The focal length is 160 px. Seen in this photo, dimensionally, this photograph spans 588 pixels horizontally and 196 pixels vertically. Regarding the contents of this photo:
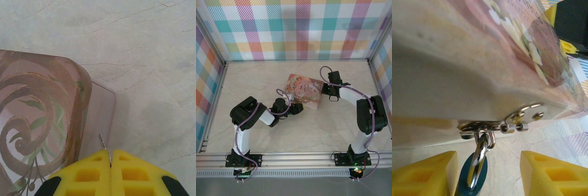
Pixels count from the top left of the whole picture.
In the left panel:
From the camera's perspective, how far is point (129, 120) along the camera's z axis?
15.0cm

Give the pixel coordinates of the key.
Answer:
(102, 142)

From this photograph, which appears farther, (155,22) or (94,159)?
(155,22)

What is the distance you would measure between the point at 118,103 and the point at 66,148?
89mm

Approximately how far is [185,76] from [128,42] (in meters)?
0.062

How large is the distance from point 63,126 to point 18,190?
0.040 m

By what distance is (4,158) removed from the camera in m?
0.085

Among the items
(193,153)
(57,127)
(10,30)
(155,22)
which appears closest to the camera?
(57,127)

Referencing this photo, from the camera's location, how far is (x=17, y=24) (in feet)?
0.676

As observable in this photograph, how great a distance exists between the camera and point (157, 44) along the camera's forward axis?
14.7 cm

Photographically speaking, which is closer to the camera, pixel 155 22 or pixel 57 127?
pixel 57 127

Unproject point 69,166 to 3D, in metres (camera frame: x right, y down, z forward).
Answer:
(-0.013, 0.031, 0.074)

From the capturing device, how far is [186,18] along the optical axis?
0.141 metres

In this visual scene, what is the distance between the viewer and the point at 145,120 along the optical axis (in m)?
0.145

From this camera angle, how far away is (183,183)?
0.425ft

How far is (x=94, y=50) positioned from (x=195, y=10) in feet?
0.332

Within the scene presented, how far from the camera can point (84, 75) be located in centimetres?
8.0

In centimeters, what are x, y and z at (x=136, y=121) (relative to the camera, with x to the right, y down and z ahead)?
(3.6, 2.2, 14.7)
